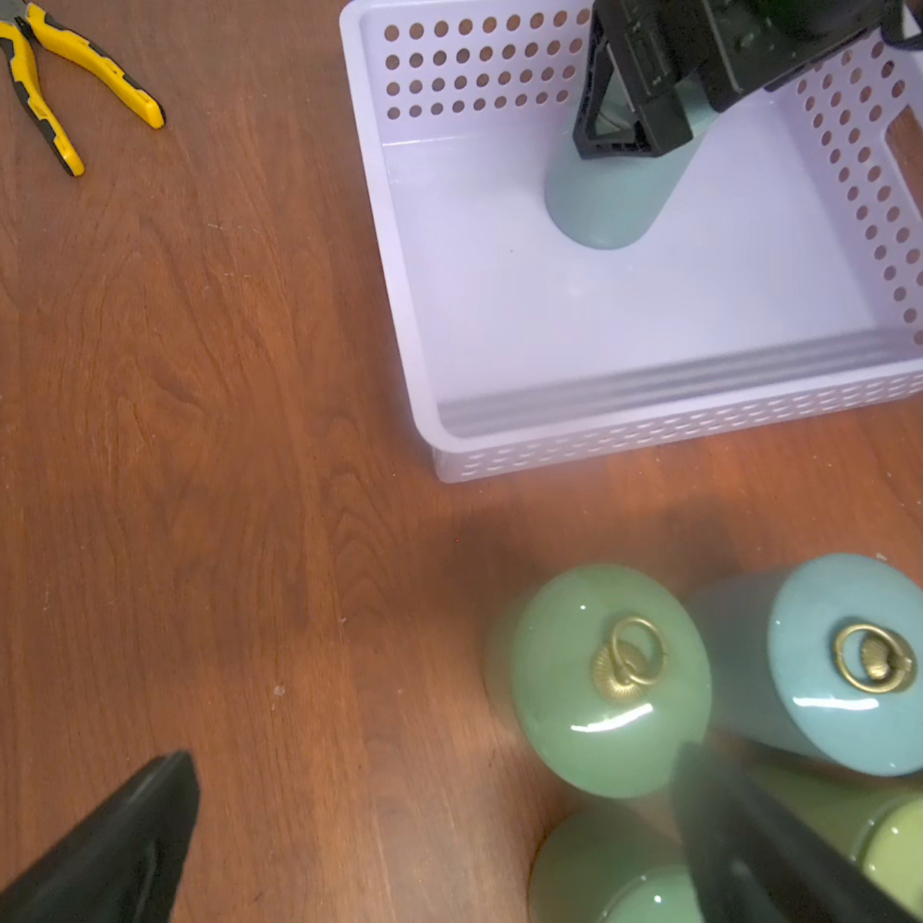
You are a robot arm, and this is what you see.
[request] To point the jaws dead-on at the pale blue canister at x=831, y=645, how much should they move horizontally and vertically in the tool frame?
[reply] 15.1cm to the right and 5.8cm down
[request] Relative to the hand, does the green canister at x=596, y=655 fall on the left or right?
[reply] Right
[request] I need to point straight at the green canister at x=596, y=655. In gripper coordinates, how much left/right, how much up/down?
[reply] 5.7cm to the right and 5.5cm down
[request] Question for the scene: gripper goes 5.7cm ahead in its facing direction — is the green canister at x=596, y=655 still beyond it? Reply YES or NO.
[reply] YES
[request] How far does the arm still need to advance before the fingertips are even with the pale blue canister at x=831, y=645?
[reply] 8.7cm
